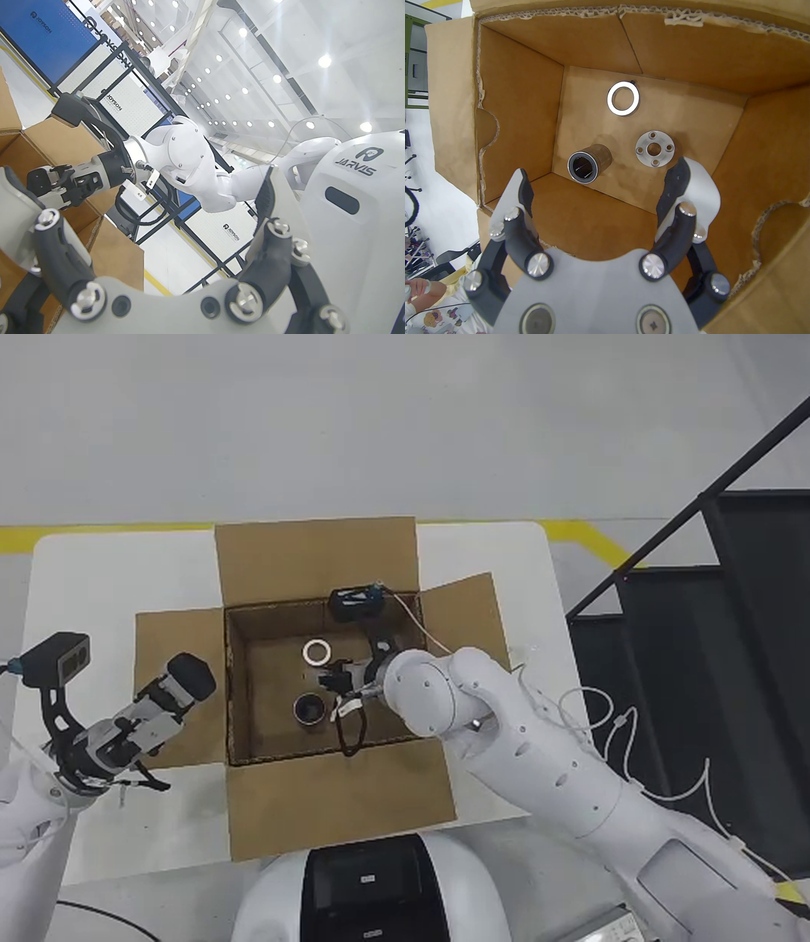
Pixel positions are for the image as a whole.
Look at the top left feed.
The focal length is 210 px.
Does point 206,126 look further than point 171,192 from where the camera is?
Yes

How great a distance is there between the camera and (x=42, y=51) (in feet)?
7.874

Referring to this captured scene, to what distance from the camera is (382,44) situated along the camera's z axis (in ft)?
13.687

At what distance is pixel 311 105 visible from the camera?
5993 millimetres

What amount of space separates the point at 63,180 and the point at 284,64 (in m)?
6.461

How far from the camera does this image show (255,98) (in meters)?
7.018

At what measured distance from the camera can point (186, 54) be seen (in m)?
6.337

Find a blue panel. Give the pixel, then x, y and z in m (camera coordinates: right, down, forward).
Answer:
[44,28], at (-2.080, -1.852, 2.333)

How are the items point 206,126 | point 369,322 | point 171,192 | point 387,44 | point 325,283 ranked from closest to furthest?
point 369,322 → point 325,283 → point 171,192 → point 387,44 → point 206,126

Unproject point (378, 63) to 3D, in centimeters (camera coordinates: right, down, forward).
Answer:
(346.8, -203.4, 435.4)

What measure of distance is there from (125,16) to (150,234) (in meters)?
6.787

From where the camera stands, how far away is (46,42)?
93.76 inches

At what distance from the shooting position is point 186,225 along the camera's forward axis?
342.5 cm

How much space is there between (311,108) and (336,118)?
0.663 metres

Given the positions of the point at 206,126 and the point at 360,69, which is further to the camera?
the point at 206,126

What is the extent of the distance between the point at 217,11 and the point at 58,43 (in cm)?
473.3

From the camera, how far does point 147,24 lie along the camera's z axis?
5943 millimetres

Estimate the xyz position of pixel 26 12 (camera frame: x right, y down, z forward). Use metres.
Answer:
(-2.311, -2.066, 2.228)
